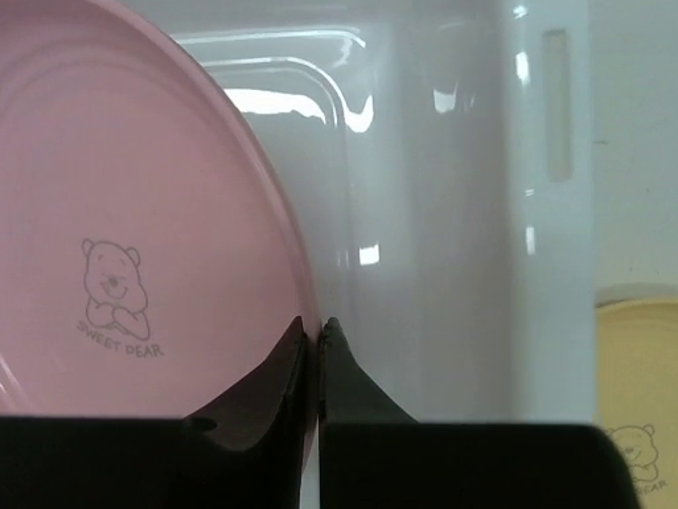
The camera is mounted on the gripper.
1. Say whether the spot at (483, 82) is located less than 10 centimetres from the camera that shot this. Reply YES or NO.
NO.
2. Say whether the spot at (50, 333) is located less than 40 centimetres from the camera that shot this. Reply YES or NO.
YES.
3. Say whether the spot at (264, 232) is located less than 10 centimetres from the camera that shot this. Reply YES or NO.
NO.
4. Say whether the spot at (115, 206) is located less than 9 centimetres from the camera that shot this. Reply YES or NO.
NO.
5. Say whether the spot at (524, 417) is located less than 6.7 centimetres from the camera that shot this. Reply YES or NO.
NO.
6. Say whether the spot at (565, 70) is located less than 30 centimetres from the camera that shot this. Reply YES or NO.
YES.
